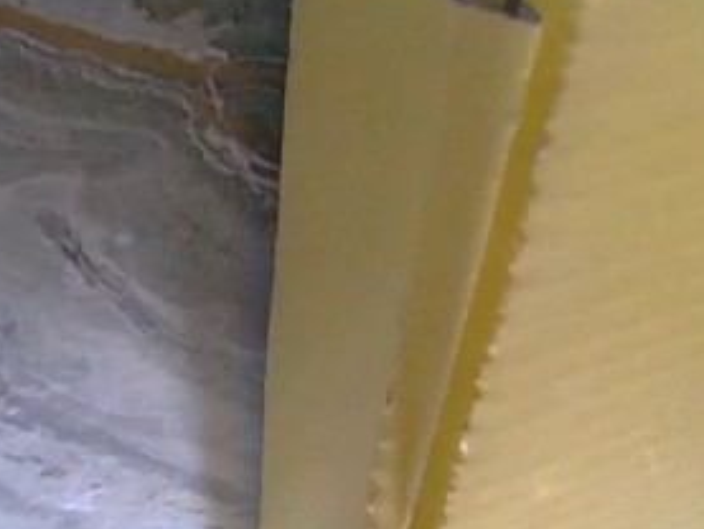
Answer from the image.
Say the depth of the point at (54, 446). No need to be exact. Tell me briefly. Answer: I'd estimate 111 millimeters.
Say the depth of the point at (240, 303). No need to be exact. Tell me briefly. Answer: I'd estimate 112 millimeters.
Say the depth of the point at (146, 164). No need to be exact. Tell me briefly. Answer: I'd estimate 95 millimeters.
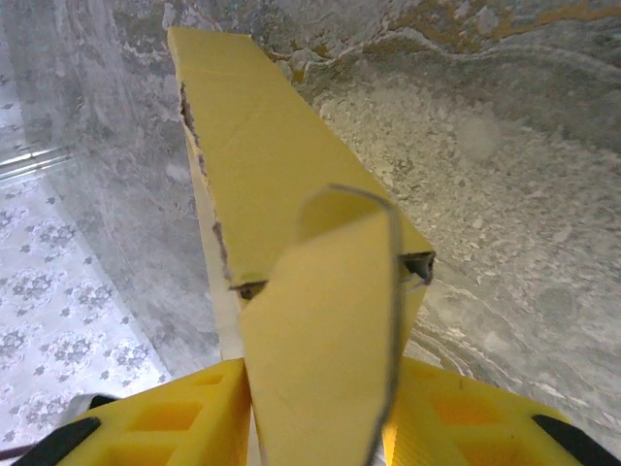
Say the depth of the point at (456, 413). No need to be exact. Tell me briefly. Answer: I'd estimate 72 millimeters.
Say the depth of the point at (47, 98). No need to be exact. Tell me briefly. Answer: I'd estimate 395 millimeters.
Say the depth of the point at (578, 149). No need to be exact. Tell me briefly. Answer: I'd estimate 90 millimeters.
